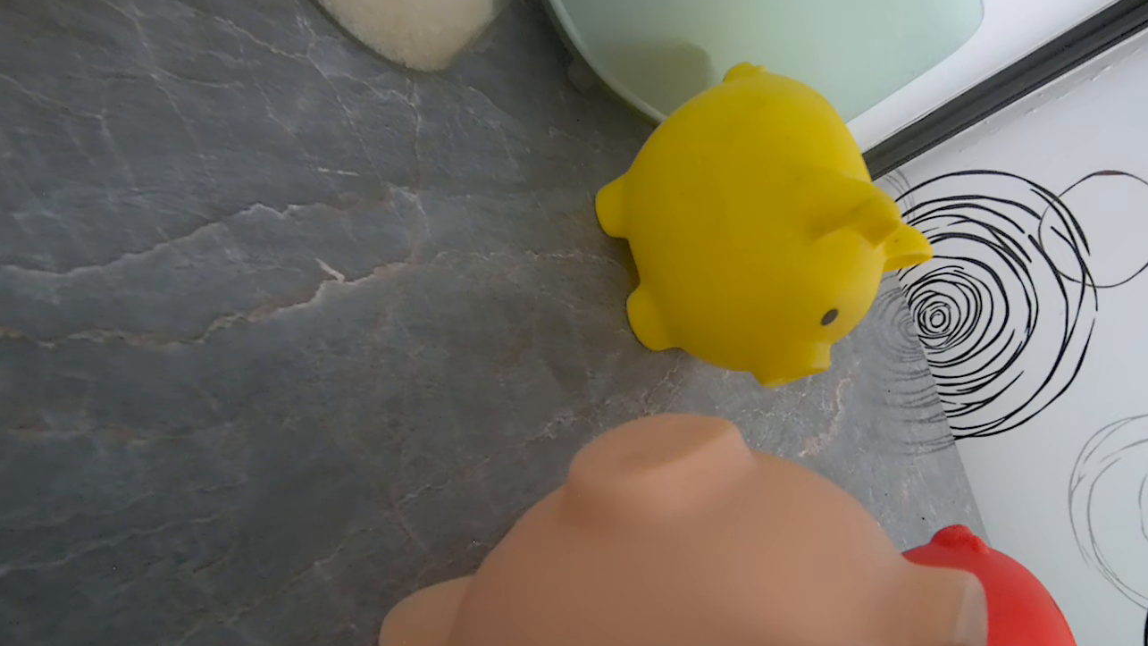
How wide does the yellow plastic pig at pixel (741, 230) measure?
About 4.2 inches

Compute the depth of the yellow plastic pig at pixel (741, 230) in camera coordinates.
About 8.6 inches

